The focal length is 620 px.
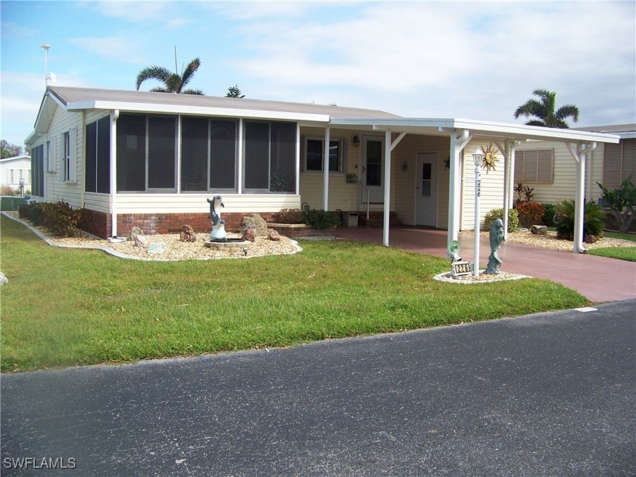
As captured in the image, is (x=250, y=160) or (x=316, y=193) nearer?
(x=250, y=160)

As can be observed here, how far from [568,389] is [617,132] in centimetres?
1689

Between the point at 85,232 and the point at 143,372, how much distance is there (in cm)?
1041

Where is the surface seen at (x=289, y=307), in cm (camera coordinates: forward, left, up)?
(752, 35, -84)

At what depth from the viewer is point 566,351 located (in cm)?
622

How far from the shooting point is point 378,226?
17922 mm

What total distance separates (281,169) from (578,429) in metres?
11.2

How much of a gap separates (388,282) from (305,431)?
5.47 metres

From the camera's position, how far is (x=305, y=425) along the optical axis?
421 cm

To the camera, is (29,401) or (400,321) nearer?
(29,401)

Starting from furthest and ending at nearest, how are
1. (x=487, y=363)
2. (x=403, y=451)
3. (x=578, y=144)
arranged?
1. (x=578, y=144)
2. (x=487, y=363)
3. (x=403, y=451)

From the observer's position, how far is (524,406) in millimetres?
4672

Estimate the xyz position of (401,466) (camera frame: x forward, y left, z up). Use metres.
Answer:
(3.67, -0.50, -1.36)

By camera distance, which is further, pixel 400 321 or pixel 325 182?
pixel 325 182

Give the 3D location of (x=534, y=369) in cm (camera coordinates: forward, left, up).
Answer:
(558, -196, -119)

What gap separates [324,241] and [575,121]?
28.0m

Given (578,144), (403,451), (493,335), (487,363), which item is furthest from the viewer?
(578,144)

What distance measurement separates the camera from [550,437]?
13.6ft

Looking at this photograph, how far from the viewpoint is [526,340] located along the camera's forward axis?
6652mm

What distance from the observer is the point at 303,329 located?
6613mm

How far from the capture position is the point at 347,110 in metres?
18.6

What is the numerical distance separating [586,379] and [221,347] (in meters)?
3.34

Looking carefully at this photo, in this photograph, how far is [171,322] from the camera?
21.9 ft
